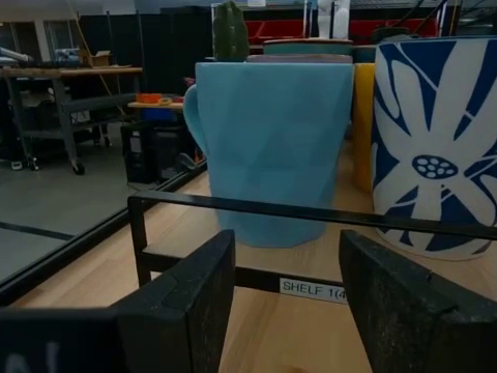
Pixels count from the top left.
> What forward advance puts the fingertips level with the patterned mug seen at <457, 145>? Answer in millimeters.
43 millimeters
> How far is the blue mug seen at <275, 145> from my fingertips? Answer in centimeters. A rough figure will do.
6 centimeters
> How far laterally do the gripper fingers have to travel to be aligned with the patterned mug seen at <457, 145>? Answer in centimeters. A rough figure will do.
right: 7 centimeters
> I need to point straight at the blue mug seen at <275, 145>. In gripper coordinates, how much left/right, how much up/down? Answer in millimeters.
left: 4 millimeters, up: 21 millimeters
